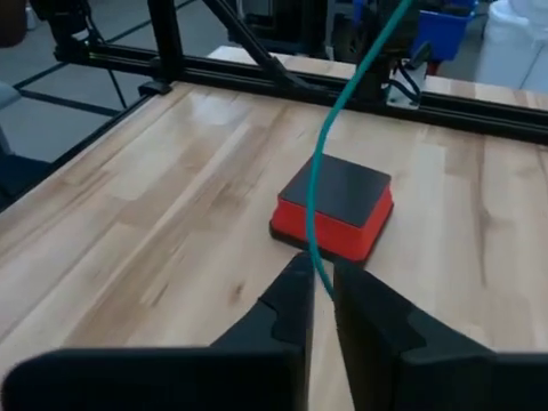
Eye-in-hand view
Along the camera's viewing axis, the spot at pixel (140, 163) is 20 inches out.
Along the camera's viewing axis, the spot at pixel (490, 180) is 19 inches out.
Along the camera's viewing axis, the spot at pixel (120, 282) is 15 inches out.
